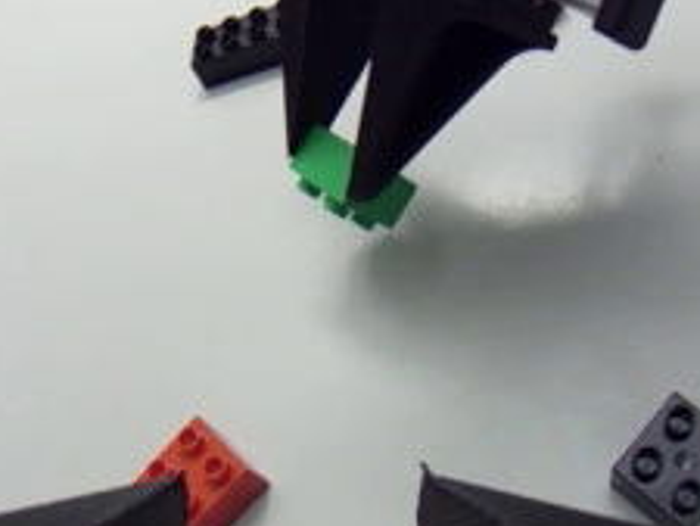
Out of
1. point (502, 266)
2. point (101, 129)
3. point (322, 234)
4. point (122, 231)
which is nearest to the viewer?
point (502, 266)

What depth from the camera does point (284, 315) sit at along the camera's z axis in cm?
27.9

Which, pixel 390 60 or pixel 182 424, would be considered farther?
pixel 182 424

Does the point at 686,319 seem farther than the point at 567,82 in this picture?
No

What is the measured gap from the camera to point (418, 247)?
0.28 meters

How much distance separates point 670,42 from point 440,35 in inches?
6.50

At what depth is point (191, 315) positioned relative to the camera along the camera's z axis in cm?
29.5

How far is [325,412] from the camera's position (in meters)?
0.25

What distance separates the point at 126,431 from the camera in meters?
0.27

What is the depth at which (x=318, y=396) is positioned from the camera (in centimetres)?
25.4

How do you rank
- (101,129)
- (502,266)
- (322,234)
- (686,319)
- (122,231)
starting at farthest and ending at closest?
(101,129), (122,231), (322,234), (502,266), (686,319)

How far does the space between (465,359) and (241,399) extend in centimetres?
8.6

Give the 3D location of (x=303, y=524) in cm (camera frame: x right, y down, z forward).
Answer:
(-1.5, 8.9, 23.0)

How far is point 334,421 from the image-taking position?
0.25 m

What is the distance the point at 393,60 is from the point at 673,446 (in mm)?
138

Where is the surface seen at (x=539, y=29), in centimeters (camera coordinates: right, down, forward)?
(5.4, -6.6, 18.8)

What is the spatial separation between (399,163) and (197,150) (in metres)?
0.16

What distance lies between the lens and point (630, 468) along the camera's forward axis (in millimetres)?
188

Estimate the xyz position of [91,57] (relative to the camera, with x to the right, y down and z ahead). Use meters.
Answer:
(-0.174, -0.143, 0.448)

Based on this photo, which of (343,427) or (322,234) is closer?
(343,427)

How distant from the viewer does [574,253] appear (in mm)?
253

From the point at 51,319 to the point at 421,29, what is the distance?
232 mm

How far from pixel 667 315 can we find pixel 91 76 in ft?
1.23
